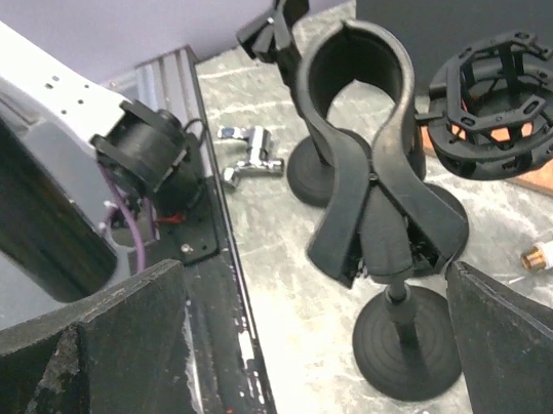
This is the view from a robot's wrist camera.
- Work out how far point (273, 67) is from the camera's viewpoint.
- Close to 0.674 metres.
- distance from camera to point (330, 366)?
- About 0.433 metres.
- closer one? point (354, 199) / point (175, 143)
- The closer one is point (354, 199).
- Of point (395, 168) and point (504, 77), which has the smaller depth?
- point (395, 168)
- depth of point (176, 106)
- I'd estimate 0.693 metres.
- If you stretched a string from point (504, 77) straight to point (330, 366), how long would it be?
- It comes to 0.304 metres.
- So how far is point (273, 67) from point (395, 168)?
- Looks like 0.566 metres.
